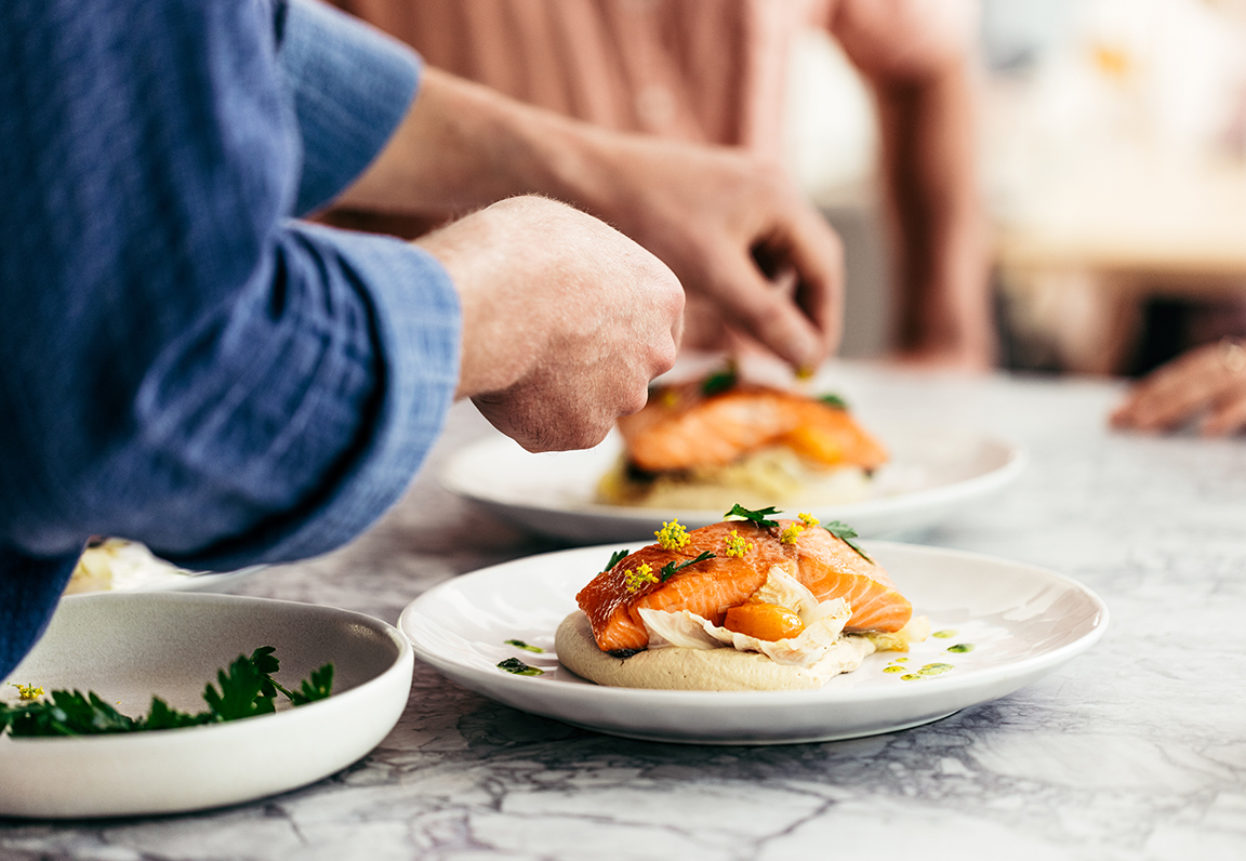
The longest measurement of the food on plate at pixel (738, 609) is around 5.1 in.
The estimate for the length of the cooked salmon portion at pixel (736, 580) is 4.8 in.
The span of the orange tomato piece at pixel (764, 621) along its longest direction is 1.2 in.
